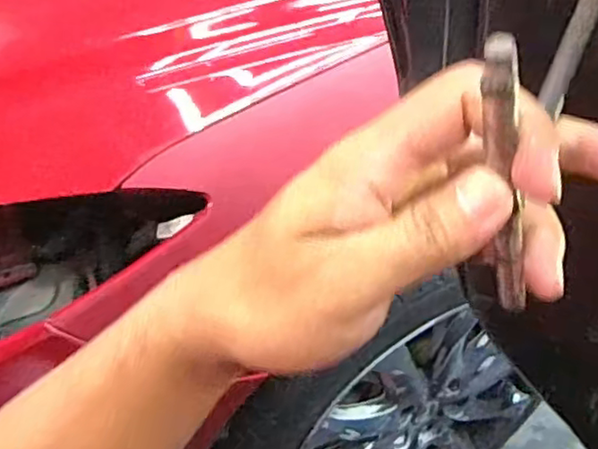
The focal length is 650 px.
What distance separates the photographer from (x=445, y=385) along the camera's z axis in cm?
96.5

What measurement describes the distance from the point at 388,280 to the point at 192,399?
11.9cm

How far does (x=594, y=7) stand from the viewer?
0.264 m

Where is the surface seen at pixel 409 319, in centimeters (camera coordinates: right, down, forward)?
(13.9, 12.0, 82.0)

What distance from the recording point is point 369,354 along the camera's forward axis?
81.2 cm

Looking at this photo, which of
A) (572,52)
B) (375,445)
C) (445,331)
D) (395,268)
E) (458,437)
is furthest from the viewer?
(458,437)

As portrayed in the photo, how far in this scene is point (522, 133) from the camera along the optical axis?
192mm

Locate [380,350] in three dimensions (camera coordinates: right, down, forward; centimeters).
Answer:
(10.3, 15.8, 81.6)

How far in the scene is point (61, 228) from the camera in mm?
884

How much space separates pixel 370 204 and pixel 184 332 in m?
0.090

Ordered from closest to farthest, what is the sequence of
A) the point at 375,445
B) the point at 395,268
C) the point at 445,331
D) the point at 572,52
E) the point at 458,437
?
the point at 395,268
the point at 572,52
the point at 445,331
the point at 375,445
the point at 458,437

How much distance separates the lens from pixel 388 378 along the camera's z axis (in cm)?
89.0

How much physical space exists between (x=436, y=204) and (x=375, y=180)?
0.068 ft

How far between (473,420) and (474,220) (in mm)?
954

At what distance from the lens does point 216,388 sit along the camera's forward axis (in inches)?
10.86

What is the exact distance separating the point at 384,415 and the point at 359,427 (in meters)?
0.042

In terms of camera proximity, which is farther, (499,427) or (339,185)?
(499,427)

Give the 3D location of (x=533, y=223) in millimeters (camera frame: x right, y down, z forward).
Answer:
(86, 0, 239)

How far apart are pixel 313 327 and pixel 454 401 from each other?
2.845 feet

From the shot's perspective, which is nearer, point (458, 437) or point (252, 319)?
point (252, 319)

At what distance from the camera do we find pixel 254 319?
8.64 inches

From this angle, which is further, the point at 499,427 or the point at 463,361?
the point at 499,427

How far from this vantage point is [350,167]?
0.695 ft
